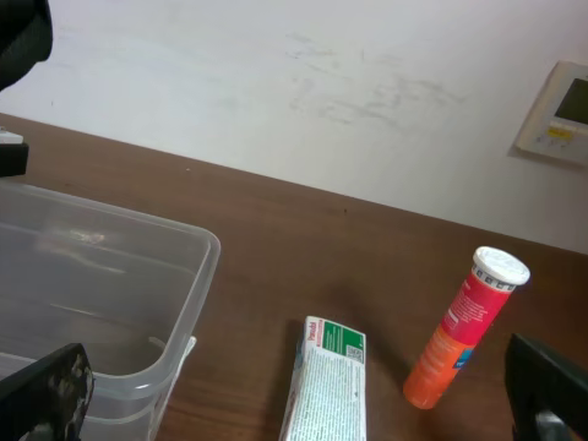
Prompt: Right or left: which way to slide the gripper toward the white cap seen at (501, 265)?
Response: right

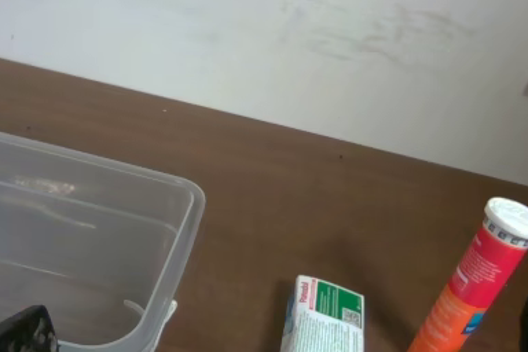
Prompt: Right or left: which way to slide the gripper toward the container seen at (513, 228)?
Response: right

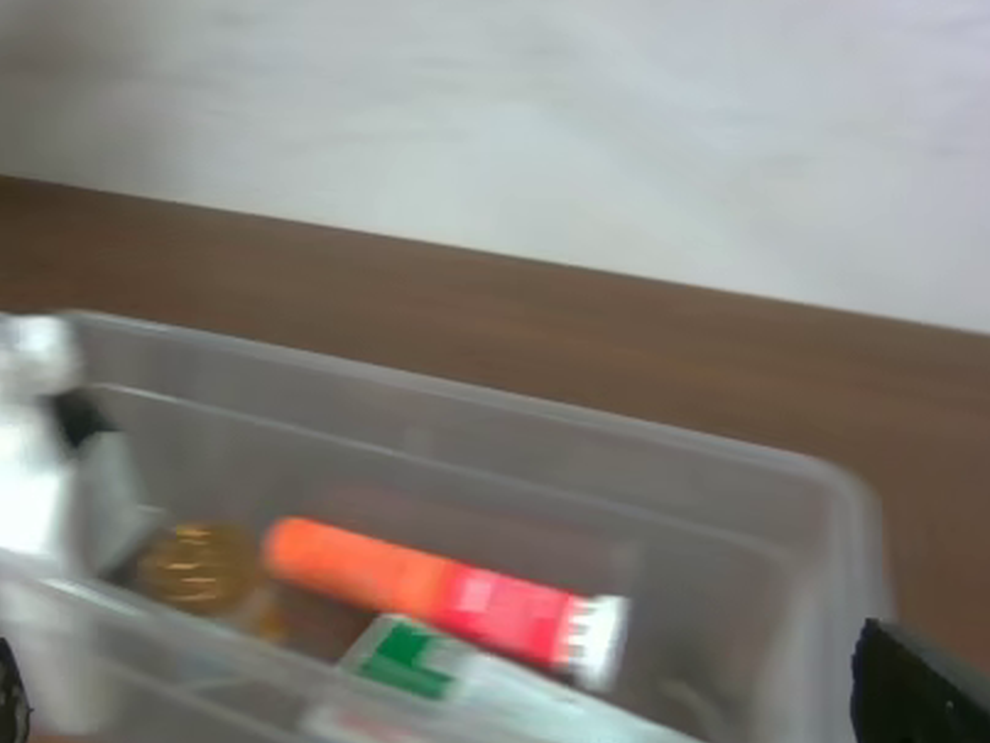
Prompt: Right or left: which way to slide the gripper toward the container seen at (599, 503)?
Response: right

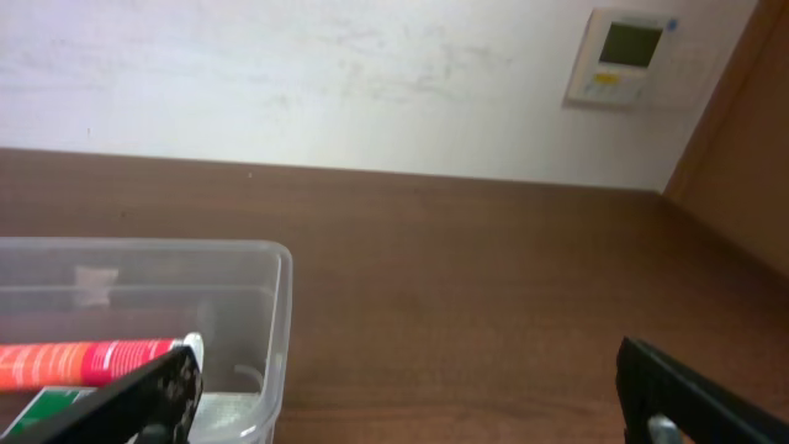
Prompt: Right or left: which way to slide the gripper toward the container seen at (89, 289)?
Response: left

